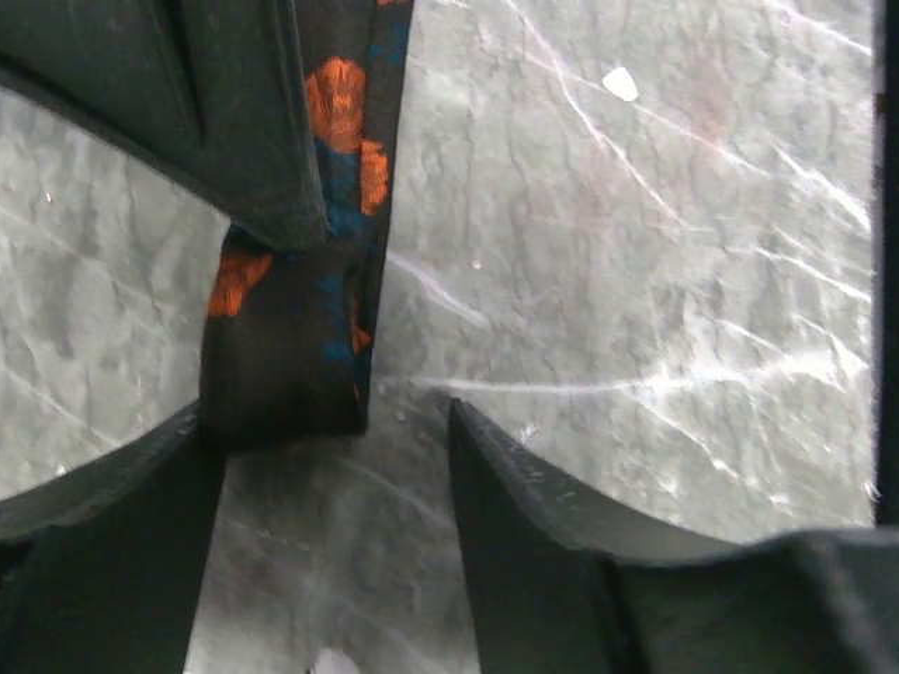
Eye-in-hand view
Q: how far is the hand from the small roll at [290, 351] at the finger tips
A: 30 millimeters
